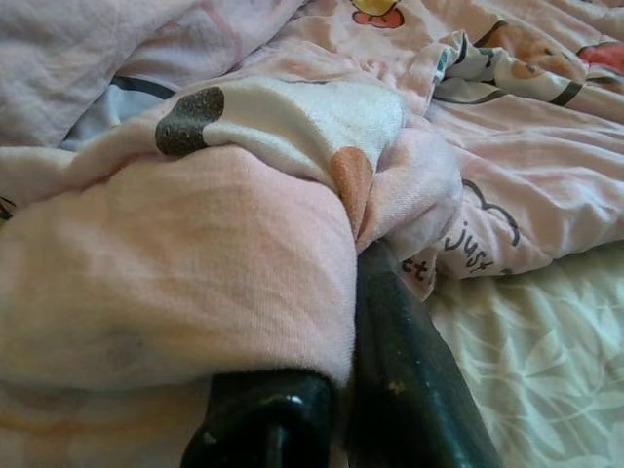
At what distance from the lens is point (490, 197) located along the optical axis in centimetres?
26.6

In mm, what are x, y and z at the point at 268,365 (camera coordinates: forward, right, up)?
(53, -6, -18)

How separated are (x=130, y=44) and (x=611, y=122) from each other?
39.3 cm

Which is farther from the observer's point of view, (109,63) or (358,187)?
(109,63)

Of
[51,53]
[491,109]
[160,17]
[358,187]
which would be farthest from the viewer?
[491,109]

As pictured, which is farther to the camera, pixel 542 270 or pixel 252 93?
pixel 542 270

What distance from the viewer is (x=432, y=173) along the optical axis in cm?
9.2

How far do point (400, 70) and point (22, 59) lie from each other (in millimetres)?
276

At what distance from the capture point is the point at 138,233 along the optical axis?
69 millimetres

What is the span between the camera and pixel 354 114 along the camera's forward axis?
0.272 ft

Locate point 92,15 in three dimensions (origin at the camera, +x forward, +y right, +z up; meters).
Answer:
(0.249, -0.139, 0.140)

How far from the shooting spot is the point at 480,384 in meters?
0.237

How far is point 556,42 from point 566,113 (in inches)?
7.35

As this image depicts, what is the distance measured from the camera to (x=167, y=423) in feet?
0.236

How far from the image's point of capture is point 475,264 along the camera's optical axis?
0.251m

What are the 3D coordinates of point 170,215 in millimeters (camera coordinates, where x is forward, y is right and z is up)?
(67, -24, 3)

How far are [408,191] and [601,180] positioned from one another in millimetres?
285

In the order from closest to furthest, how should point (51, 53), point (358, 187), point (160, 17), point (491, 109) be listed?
point (358, 187), point (51, 53), point (160, 17), point (491, 109)

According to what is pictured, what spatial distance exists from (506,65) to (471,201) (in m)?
0.187

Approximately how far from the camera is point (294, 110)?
0.074m

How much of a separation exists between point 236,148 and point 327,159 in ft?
0.053

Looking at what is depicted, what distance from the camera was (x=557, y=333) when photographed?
10.31 inches

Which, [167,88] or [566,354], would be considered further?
[167,88]
